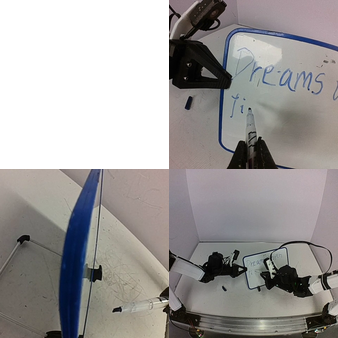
[INFO] direct distance the marker at pixel (143,305)–the whiteboard at pixel (75,265): 0.11 metres
[INFO] direct distance the surface at (21,221)–the surface at (3,321): 0.21 metres
[INFO] direct distance the surface at (58,187)–the surface at (112,230): 0.23 metres
[INFO] direct distance the surface at (1,245)–the surface at (2,270): 0.05 metres
[INFO] the whiteboard at pixel (75,265) range from camera: 0.04 metres
[INFO] camera depth of the surface at (21,221): 0.34 metres
